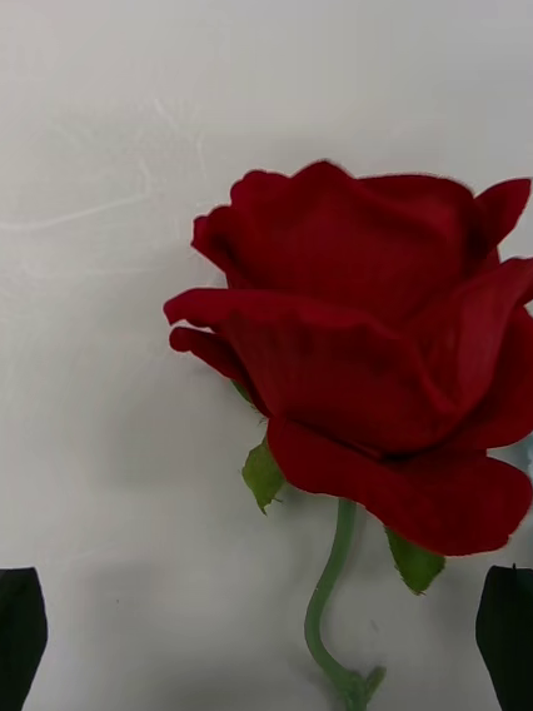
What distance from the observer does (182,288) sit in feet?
0.470

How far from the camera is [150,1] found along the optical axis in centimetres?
14.1

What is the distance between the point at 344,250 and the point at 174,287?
7.1 cm

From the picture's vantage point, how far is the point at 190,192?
0.143m

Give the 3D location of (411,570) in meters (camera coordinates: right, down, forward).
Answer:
(0.028, 0.041, 0.096)

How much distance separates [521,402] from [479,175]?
8.6cm

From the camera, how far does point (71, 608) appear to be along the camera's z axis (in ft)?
0.464

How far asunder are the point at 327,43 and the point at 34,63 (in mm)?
87

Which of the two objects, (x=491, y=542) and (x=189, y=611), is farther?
(x=189, y=611)

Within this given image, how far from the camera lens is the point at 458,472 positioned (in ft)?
0.306

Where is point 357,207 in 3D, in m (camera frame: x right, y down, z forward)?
(0.015, -0.025, 0.082)

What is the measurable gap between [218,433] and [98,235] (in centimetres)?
6.7

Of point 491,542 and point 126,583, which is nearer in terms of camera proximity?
point 491,542

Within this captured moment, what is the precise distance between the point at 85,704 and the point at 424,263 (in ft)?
0.497

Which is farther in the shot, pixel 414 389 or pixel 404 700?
pixel 404 700

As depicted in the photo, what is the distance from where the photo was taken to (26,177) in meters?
0.139

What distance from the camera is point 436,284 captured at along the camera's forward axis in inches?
3.37

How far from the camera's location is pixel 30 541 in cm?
14.0

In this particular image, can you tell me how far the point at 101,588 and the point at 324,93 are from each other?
0.528ft

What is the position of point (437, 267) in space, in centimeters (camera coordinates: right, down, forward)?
(3.0, -1.5, 8.5)

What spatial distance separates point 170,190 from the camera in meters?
0.142
